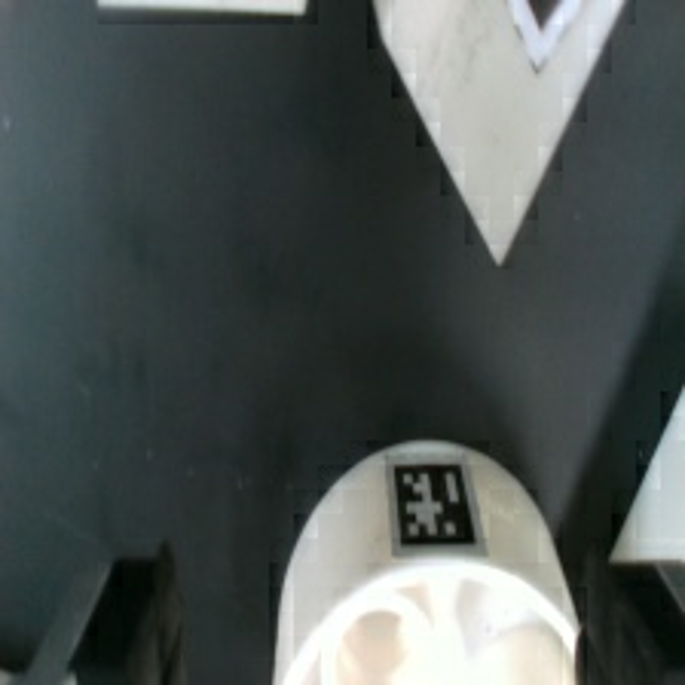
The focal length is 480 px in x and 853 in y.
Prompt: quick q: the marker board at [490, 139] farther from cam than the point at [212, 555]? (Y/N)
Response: N

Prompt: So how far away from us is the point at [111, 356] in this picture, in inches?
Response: 5.5 inches

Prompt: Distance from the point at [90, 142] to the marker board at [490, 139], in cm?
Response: 9.9 centimeters

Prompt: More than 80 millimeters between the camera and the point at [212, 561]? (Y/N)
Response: Y

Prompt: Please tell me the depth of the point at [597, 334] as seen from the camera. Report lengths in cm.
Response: 14.1 centimeters

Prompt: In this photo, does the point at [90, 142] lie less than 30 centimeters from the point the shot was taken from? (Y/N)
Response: Y

